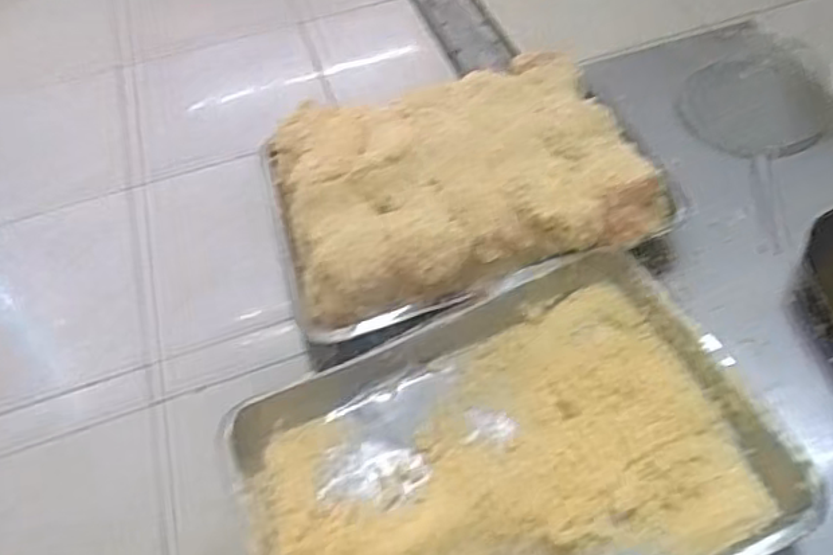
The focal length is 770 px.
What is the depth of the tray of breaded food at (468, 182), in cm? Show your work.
Edges: (291, 291), (661, 171)
Real size ≈ 38.4 cm
Size in pixels = √((661 − 291)² + (291 − 171)²) = 389 px
Distance from the camera = focal length × real size / size in pixels = 770 × 38.4 / 389 = 76.0 cm
